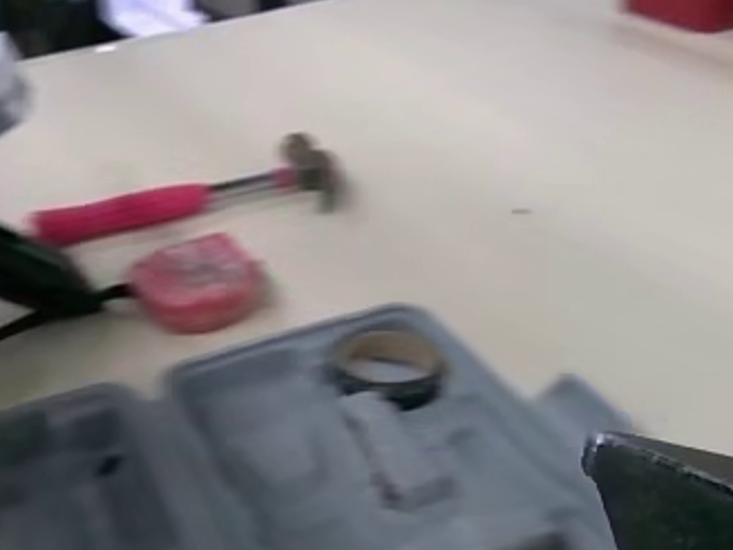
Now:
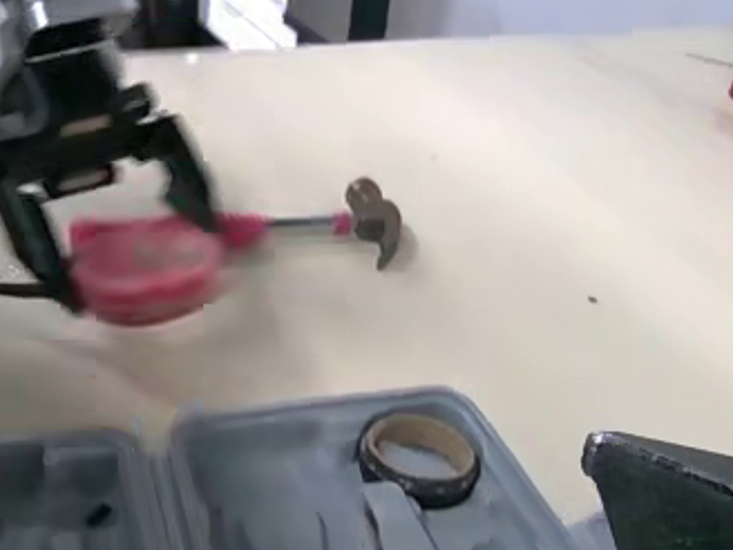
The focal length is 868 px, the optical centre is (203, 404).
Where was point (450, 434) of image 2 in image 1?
[414, 343]
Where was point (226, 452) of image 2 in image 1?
[214, 390]
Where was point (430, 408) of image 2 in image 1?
[391, 323]
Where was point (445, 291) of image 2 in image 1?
[387, 222]
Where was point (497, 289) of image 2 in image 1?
[434, 213]
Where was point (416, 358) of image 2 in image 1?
[371, 285]
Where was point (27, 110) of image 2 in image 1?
moved
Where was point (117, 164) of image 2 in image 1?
moved
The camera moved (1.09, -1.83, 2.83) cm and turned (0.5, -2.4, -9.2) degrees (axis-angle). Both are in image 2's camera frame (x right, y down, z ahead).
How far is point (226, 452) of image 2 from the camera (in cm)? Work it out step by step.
In image 1: (214, 390)
Lens distortion: small
With the camera's turn undone = (214, 390) rotated by (-0.5, 2.4, 9.2) degrees = (252, 402)
Parallax in y = 402 - 452 = -50 px
Pixels from centre = 402 - 404 = -2 px
Depth = (focal length × move down - pixels from centre × move ahead) / parallax = (868 × (-1.83) - (-2) × 2.83) / (-50) = (-1588.44 - (-5.66)) / (-50) = -1582.78 / (-50) = 31.7 cm
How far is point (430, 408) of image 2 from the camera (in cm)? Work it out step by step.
In image 1: (391, 323)
Lens distortion: small
With the camera's turn undone = (391, 323) rotated by (-0.5, 2.4, 9.2) degrees = (439, 364)
Parallax in y = 364 - 408 = -44 px
Pixels from centre = 364 - 404 = -40 px
Depth = (focal length × move down - pixels from centre × move ahead) / parallax = (868 × (-1.83) - (-40) × 2.83) / (-44) = (-1588.44 - (-113.2)) / (-44) = -1475.24 / (-44) = 33.5 cm
